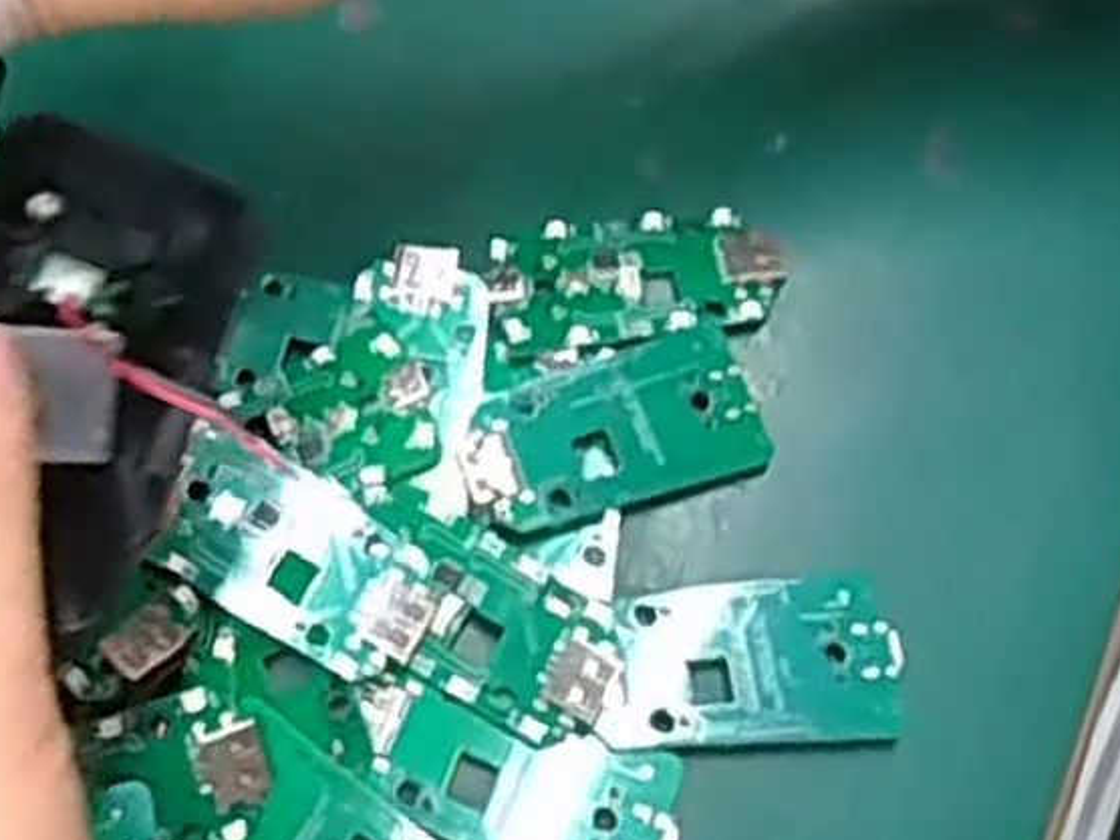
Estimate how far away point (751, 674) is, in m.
0.292
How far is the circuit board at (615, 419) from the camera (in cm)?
31.5
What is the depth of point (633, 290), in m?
0.331
